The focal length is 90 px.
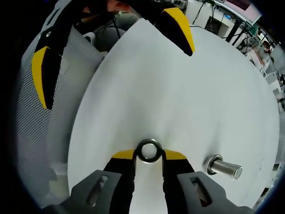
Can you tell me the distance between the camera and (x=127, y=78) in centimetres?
15.1

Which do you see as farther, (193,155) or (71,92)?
(71,92)

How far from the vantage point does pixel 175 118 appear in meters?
0.13

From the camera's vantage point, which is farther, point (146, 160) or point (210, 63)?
point (210, 63)

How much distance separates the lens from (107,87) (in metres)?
0.15

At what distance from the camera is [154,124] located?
0.13m

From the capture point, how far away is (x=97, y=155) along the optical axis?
0.394ft

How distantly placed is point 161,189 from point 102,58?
10.58 inches

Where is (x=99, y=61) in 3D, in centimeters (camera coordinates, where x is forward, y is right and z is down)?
(16.6, -9.9, -10.1)

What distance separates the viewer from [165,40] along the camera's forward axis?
179 millimetres

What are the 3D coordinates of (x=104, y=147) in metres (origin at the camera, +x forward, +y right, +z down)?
(0.123, -0.062, 0.058)

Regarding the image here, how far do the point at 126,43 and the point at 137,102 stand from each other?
0.509ft

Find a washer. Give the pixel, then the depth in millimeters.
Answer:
(149, 141), 123 millimeters

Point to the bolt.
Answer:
(223, 167)

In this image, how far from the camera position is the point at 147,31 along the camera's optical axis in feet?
0.63

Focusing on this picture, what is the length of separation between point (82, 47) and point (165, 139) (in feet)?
0.72

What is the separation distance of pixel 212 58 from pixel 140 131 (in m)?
0.23

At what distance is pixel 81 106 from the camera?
0.14 m
